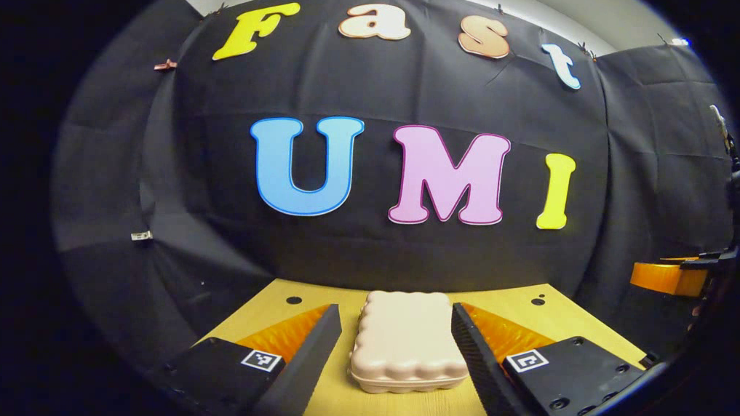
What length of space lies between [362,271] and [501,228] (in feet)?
1.627

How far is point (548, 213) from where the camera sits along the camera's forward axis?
2.196 ft

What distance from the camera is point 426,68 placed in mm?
586

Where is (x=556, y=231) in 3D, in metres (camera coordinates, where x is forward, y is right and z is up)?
(0.690, 0.701, -0.112)

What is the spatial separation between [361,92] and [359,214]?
15.90 inches

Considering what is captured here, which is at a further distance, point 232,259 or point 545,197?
point 232,259

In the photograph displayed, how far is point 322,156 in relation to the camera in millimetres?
645

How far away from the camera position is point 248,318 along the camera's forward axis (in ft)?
1.929

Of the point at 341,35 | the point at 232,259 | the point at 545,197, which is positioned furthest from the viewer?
the point at 232,259

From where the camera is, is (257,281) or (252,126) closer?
(252,126)

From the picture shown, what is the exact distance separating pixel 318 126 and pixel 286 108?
0.416 ft

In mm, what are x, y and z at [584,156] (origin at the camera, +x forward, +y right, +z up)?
(612, 829, 229)

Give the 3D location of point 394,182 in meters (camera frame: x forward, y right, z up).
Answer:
(0.661, 0.067, 0.083)

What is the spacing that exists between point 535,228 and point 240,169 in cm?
102.6

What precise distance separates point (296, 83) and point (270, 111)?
4.84 inches

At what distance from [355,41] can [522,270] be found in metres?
1.100

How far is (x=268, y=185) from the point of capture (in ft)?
2.190

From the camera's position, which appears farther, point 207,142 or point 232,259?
point 232,259

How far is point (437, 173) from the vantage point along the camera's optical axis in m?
0.643

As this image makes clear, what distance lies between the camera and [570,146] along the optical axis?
2.005 ft

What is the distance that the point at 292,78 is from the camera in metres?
0.585

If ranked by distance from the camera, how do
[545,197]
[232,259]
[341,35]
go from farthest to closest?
[232,259] > [545,197] > [341,35]

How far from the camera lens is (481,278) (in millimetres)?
758
